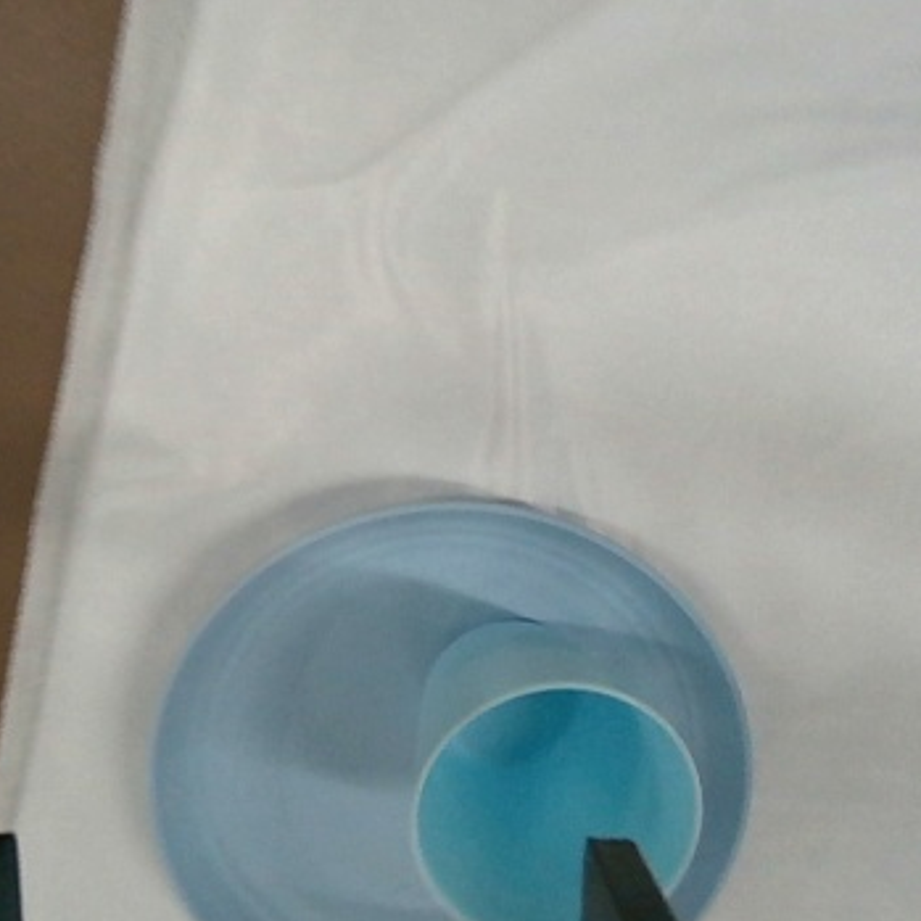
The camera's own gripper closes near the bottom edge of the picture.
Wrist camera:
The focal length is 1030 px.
Projected onto the approach axis, the distance from the fingertips to the cup comes to seventeen centimetres.
The off-center distance of the cup from the gripper centerline is seven centimetres to the right.
